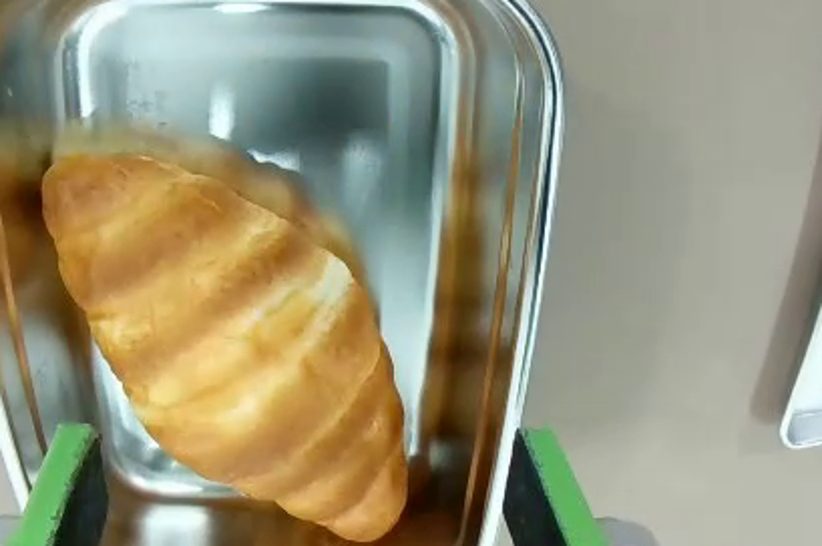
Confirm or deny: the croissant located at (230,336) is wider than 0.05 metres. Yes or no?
yes
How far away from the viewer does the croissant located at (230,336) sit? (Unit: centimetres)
roughly 17 centimetres
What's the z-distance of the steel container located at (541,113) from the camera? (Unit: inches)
roughly 5 inches
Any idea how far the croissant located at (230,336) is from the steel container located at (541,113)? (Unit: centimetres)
roughly 9 centimetres
